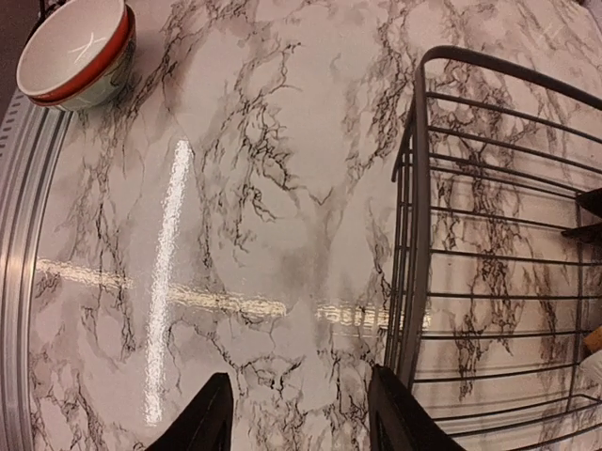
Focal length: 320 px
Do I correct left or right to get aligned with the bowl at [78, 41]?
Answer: The answer is left.
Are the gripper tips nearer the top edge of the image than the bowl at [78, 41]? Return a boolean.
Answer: False.
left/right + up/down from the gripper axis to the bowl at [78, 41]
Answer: The gripper should go 20.4 cm left and 14.0 cm up.
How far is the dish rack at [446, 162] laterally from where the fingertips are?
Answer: That's 12.5 cm right.
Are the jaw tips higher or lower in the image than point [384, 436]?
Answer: The jaw tips are higher in the image.
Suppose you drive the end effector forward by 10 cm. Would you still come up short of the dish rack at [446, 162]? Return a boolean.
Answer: True
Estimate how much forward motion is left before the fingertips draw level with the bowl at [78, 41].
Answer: The bowl at [78, 41] is 21.7 cm ahead.
